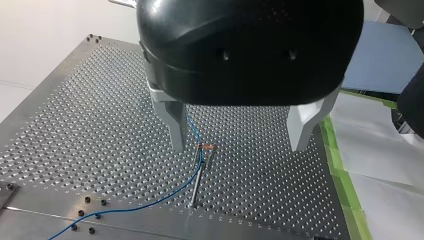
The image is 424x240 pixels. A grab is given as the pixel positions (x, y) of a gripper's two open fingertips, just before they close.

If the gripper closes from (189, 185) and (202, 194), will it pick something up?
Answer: Yes

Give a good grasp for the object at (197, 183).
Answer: [[188, 188], [202, 192]]

